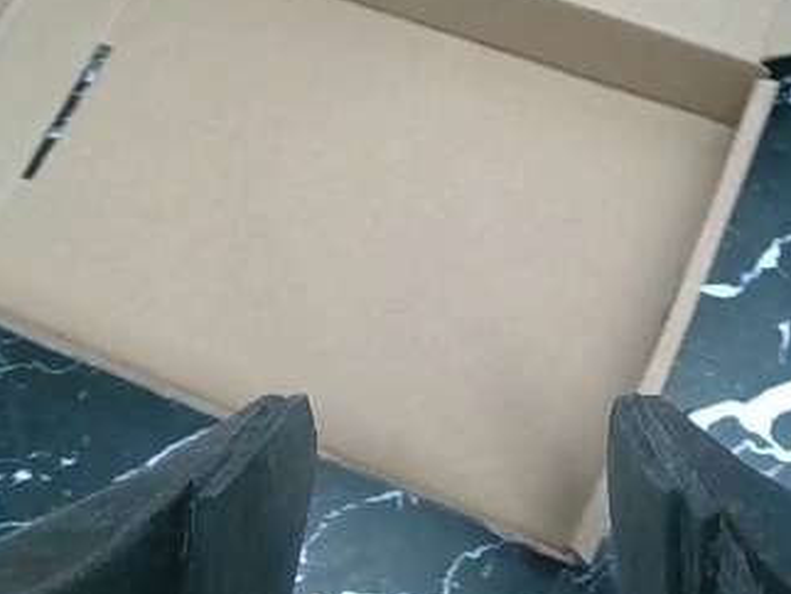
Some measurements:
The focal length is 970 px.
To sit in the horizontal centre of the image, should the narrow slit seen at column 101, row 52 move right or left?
Right.
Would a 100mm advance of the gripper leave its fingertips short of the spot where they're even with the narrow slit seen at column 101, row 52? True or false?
True.
